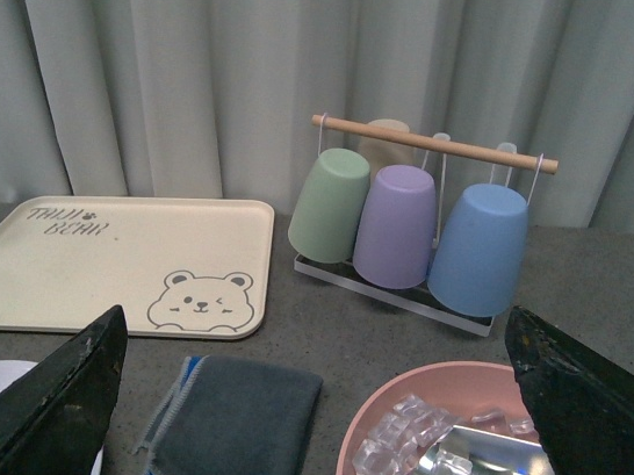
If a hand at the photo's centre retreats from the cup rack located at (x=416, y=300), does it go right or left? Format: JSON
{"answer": "left"}
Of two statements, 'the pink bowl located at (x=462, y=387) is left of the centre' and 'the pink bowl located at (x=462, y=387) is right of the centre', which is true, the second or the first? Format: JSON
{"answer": "the second"}
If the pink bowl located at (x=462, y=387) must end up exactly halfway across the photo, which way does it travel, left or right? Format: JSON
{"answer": "left"}
